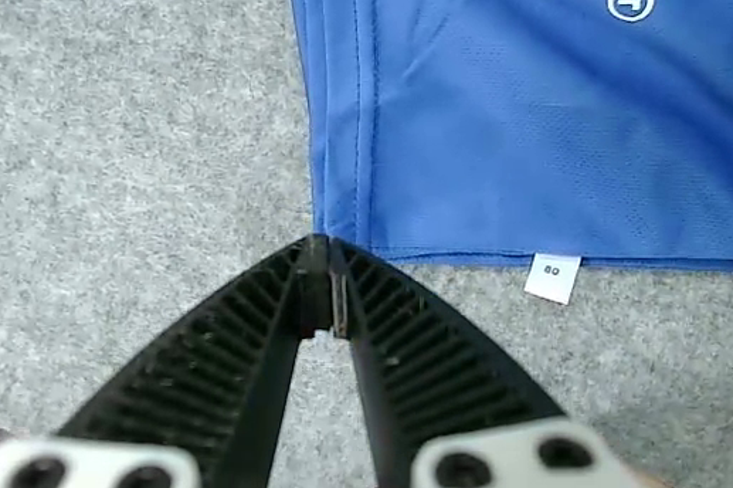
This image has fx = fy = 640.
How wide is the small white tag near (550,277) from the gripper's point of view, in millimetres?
It measures about 15 mm.
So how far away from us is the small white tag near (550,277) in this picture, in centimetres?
21.5 cm.
